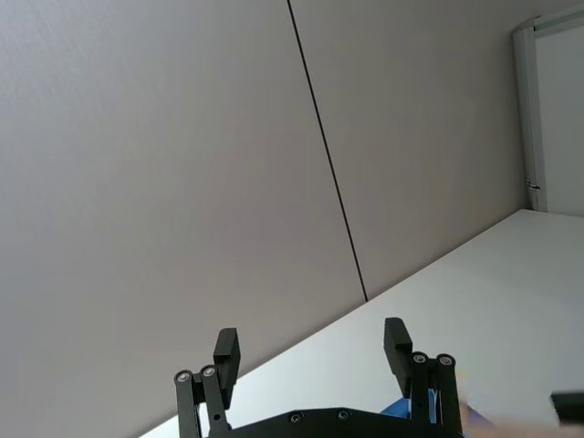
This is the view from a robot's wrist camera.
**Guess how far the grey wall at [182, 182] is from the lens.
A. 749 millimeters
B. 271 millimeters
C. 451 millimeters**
C. 451 millimeters

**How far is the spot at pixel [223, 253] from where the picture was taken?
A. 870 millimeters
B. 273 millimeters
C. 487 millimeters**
C. 487 millimeters

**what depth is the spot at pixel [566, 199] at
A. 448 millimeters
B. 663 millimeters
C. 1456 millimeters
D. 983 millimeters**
B. 663 millimeters

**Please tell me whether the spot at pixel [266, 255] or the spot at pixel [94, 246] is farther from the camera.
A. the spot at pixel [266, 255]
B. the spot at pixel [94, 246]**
A. the spot at pixel [266, 255]

